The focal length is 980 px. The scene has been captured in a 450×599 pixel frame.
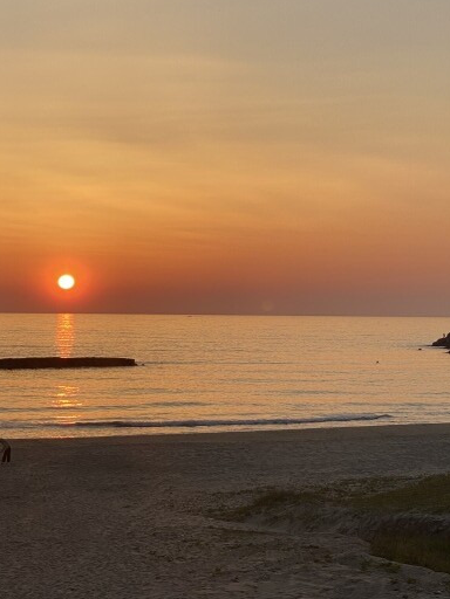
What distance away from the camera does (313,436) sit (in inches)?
2300

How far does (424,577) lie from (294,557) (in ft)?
11.6

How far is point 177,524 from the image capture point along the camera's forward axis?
28467mm

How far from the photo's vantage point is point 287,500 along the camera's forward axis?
98.6 ft

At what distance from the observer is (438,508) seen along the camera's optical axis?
26.5 m

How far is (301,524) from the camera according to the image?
27853mm

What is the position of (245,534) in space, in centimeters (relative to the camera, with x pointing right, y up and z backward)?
(56, -645, -2707)

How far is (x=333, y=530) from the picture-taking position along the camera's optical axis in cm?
2687

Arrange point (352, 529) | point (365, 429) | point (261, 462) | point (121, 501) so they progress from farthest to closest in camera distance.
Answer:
point (365, 429) > point (261, 462) > point (121, 501) > point (352, 529)

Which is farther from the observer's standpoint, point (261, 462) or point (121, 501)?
point (261, 462)

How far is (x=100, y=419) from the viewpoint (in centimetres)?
7405

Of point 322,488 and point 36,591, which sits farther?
point 322,488

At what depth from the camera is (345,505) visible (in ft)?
94.4

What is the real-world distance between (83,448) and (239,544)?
24.7m

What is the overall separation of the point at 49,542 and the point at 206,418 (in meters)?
52.0

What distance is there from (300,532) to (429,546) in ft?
13.9

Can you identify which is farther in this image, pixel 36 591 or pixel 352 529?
pixel 352 529

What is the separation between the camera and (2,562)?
924 inches

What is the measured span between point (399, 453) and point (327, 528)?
863 inches

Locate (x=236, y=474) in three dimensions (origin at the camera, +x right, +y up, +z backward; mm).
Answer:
(449, -7161, -40300)

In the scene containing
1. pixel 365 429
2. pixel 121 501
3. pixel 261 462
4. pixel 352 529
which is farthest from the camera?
pixel 365 429

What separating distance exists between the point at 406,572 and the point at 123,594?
20.7 ft

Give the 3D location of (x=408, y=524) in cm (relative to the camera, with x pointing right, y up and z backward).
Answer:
(476, -586, -2584)
